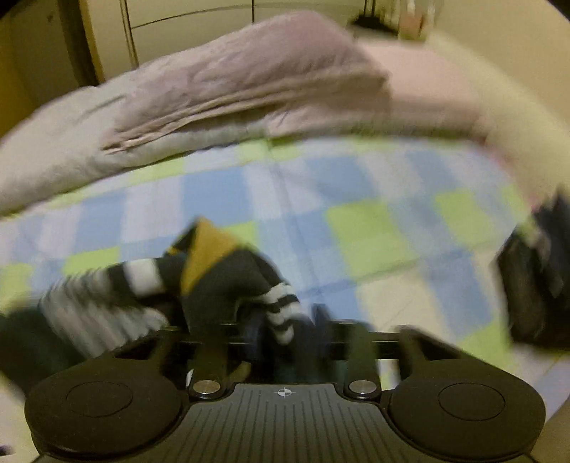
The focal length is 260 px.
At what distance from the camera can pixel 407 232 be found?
1.626 feet

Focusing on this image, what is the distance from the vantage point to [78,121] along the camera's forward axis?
597mm

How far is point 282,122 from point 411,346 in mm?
627

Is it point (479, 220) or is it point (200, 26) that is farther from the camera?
point (200, 26)

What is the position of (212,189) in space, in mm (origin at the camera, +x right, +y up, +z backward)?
(-149, 118, -552)

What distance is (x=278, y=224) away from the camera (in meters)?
0.496

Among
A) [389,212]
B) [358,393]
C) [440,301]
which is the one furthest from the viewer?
[389,212]

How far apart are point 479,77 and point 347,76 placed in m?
0.864

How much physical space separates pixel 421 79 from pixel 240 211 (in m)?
0.672

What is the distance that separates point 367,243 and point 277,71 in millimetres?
450

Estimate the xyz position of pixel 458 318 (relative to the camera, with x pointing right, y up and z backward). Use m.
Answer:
(0.314, -0.131, -0.383)

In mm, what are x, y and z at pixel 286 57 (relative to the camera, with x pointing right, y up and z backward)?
(13, 462, -539)

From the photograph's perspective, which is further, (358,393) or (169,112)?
(169,112)

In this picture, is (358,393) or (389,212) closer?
(358,393)

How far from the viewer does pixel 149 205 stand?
520 mm

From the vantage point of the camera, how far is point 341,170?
23.84 inches

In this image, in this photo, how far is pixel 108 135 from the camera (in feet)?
1.819

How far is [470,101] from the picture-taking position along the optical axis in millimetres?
595

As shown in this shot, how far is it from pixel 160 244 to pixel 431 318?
0.497 m

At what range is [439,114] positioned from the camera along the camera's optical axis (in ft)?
1.953

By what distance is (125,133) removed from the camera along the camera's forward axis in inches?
21.69

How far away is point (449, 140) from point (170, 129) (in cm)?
81.9

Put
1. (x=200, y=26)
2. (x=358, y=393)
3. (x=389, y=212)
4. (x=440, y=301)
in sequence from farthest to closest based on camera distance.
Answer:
(x=200, y=26), (x=389, y=212), (x=440, y=301), (x=358, y=393)
